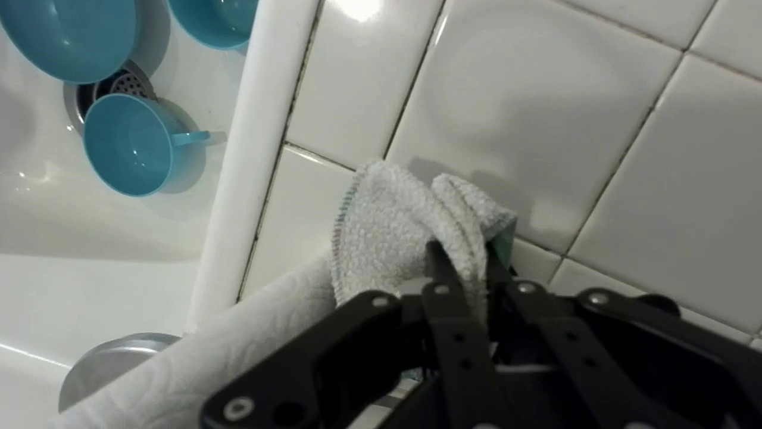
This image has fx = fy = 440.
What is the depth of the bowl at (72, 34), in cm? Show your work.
True size ~ 12.4 cm
Edge pixels: (12, 42), (136, 42)
Size in the image = 136 - 12 = 124 px
Depth = focal length * true size / size in the image = 440 * 12.4 / 124 = 44.0 cm
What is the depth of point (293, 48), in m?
0.228
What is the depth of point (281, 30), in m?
0.226
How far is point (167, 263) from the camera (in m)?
0.499
